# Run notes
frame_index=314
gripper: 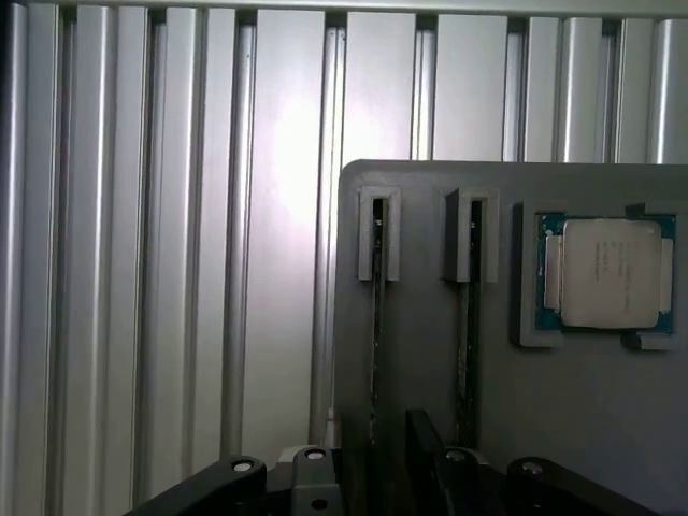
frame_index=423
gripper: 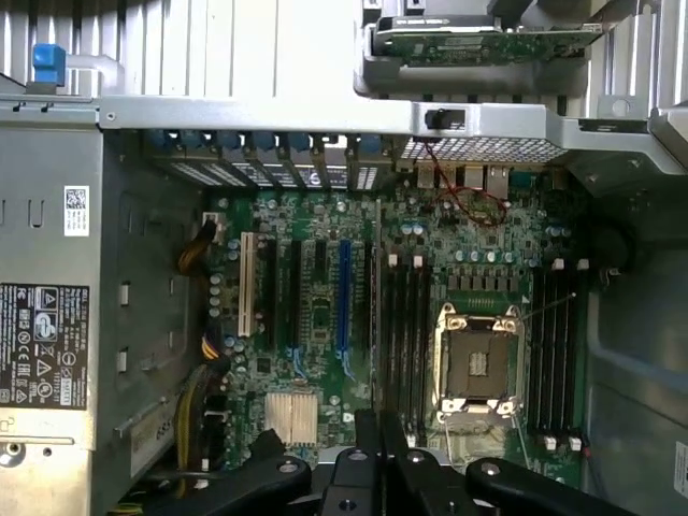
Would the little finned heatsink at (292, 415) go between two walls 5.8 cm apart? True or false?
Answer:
true
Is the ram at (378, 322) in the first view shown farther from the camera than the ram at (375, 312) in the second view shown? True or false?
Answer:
false
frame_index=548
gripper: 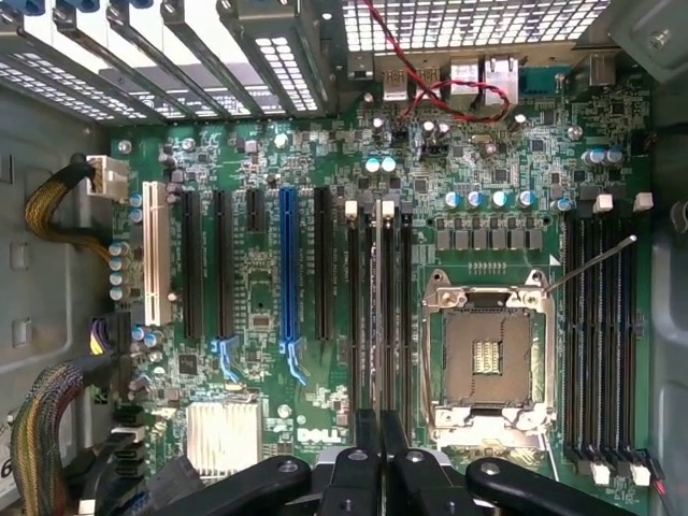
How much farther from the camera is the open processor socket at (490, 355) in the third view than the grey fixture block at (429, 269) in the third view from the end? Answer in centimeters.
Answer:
7.1 cm
